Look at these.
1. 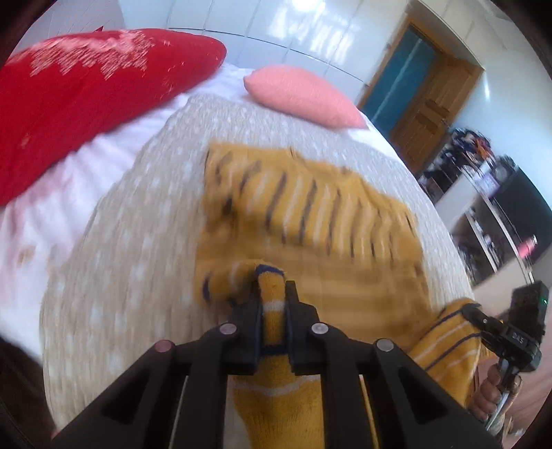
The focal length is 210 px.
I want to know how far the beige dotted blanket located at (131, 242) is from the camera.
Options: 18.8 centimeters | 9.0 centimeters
18.8 centimeters
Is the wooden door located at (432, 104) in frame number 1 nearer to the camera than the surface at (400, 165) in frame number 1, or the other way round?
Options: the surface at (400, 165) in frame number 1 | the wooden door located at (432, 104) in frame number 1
the surface at (400, 165) in frame number 1
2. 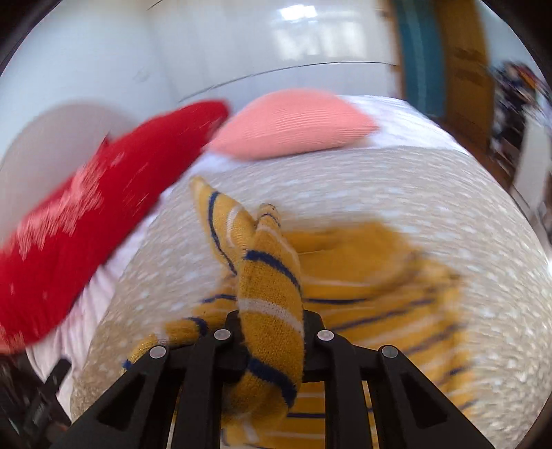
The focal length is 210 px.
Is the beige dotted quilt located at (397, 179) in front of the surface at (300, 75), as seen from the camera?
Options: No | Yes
Yes
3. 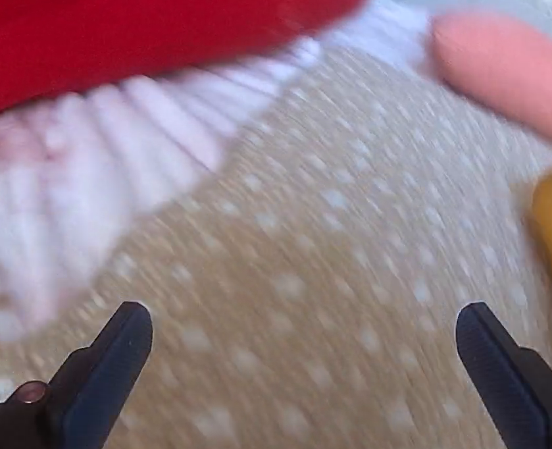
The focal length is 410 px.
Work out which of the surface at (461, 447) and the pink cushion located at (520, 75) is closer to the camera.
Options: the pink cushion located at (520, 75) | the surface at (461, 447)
the surface at (461, 447)
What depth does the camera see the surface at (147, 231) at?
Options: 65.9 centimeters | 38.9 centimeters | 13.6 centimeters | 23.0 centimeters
23.0 centimeters
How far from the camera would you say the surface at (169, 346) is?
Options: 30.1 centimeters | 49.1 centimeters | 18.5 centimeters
18.5 centimeters
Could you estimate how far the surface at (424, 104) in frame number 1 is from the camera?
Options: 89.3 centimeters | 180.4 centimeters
180.4 centimeters
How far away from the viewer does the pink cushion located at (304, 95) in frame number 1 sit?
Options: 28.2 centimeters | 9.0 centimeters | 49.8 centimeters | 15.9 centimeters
49.8 centimeters
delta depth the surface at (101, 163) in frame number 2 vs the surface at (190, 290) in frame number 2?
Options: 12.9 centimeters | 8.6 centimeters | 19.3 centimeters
8.6 centimeters
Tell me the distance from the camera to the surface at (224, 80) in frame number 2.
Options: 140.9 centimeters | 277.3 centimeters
140.9 centimeters
